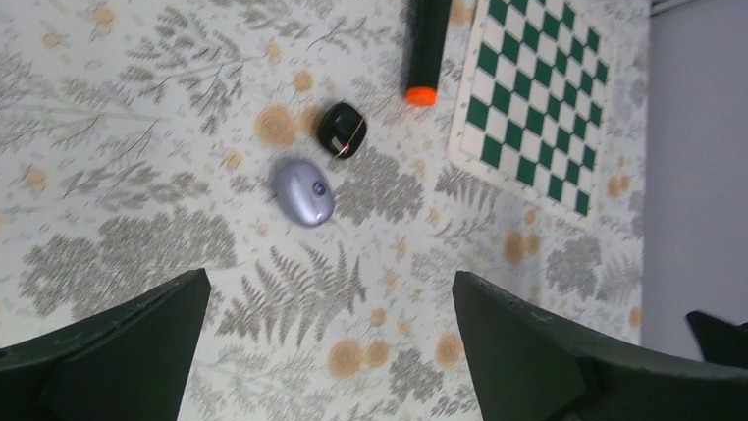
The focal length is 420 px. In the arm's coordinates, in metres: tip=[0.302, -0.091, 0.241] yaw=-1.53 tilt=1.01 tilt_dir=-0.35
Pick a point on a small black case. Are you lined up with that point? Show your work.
Small black case: at (342, 129)
Going straight down, the gripper lands at: (183, 255)
Error right in the picture ≈ 0.137 m
Error up in the picture ≈ 0.118 m
Picture right, in the arm's axes = (cos(yaw), sin(yaw)) = (cos(-1.53), sin(-1.53)) = (0.041, -0.999)
Picture up, in the arm's axes = (-sin(yaw), cos(yaw)) = (0.999, 0.041)
Move = error right * picture right + error up * picture up = 0.137 * (0.041, -0.999) + 0.118 * (0.999, 0.041) = (0.123, -0.132) m
Target = tip + move = (0.302, -0.091) + (0.123, -0.132) = (0.425, -0.223) m
Length of the move = sqrt(0.123^2 + (-0.132)^2) = 0.180 m
Lined up (within 0.02 m)? 0.180 >= 0.02, so no
